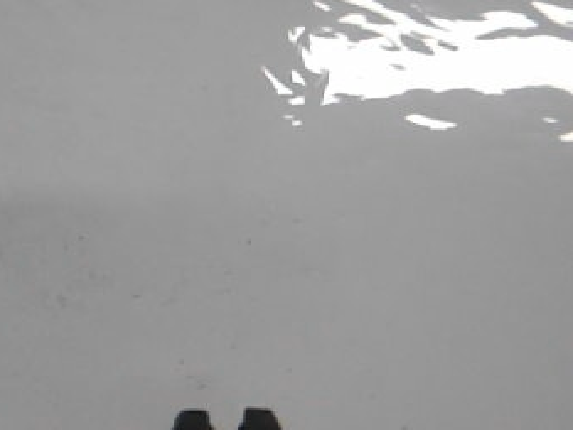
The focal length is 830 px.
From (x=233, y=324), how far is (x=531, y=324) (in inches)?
2.21

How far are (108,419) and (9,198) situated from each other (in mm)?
49

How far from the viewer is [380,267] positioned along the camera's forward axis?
0.534 feet

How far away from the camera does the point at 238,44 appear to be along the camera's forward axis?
0.174 m

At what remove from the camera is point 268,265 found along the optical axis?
162mm

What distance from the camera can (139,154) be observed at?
168 mm

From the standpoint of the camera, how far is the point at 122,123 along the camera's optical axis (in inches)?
6.66

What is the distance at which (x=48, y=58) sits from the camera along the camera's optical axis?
172 mm

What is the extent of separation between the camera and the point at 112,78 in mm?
171

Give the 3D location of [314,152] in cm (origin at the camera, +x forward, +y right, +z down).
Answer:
(16.9, 0.6, -1.3)

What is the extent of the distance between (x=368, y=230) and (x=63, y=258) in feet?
0.199

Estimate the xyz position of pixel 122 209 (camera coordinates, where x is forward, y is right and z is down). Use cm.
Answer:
(16.5, -3.3, -0.1)

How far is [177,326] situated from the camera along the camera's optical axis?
15.9 cm

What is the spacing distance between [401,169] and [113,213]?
0.058m

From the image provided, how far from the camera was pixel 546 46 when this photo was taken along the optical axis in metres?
0.176

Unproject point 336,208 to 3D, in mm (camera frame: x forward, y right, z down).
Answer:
(166, 10, -1)
